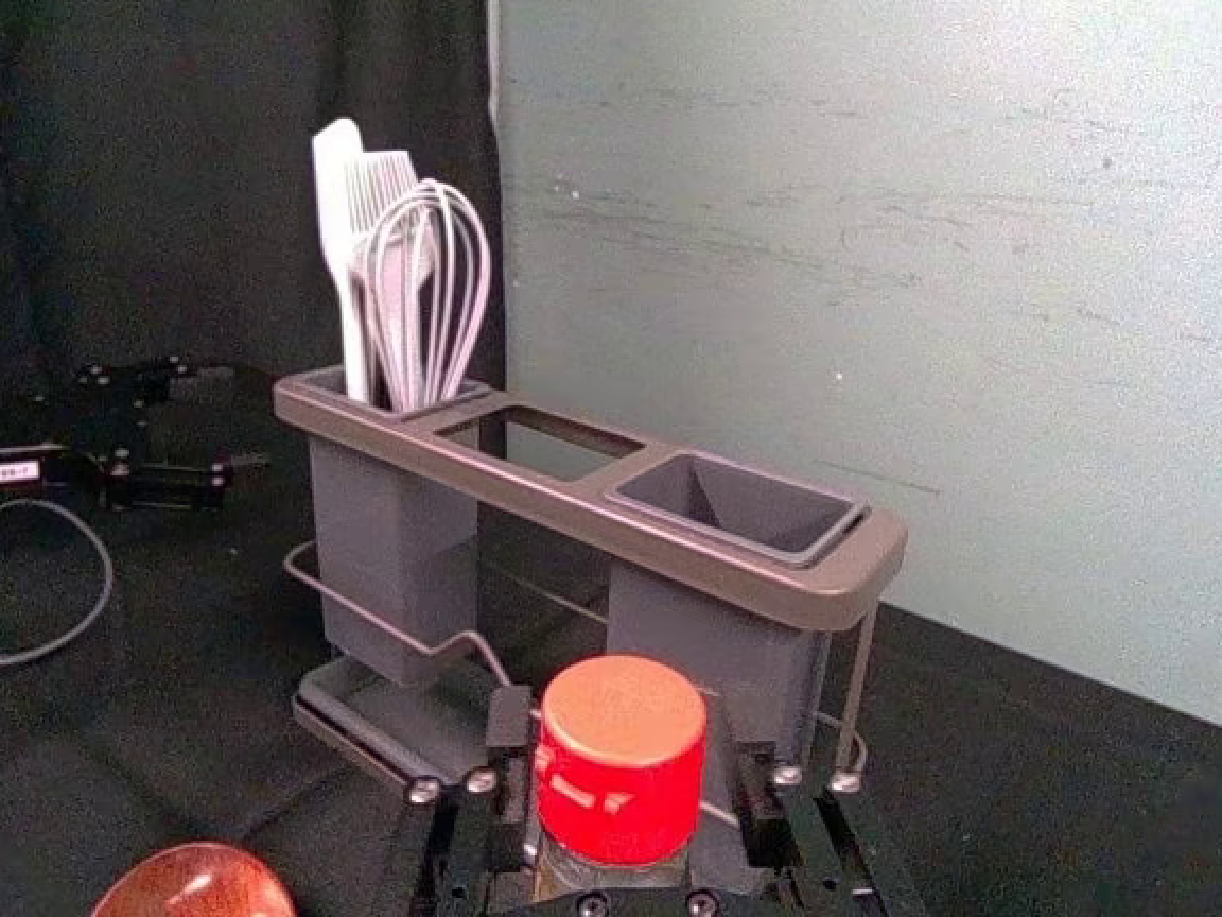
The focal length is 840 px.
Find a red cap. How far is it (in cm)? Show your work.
Location: (624, 748)
Edge pixels: (607, 867), (633, 655)
Span in pixels = sqrt((633 - 607)^2 + (867 - 655)^2) = 214 px
True span: about 3.8 cm
Depth = focal length * true span / span in pixels = 840 * 3.8 / 214 = 14.9 cm
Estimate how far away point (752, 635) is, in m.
0.227
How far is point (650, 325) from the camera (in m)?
0.907
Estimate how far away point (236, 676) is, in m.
0.407
